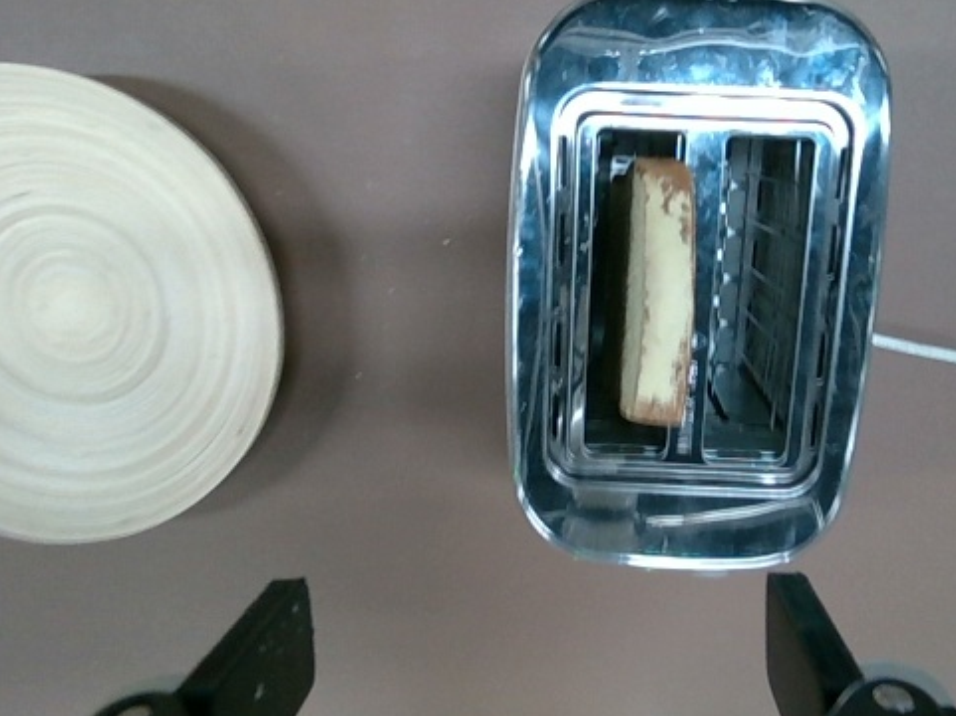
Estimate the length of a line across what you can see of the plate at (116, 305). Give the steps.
True span ≈ 28.2 cm
Opposite edges: (117, 92), (117, 536)
Apparent span = 536 − 92 = 444 px
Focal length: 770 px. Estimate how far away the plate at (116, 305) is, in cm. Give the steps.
Distance from the camera = focal length × true span / apparent span = 770 × 28.2 / 444 = 48.9 cm
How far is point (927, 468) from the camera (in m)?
0.522
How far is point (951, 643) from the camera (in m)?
0.549
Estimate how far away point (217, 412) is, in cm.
49.0
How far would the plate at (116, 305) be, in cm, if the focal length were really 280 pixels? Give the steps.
Distance from the camera = focal length × true span / apparent span = 280 × 28.2 / 444 = 17.8 cm
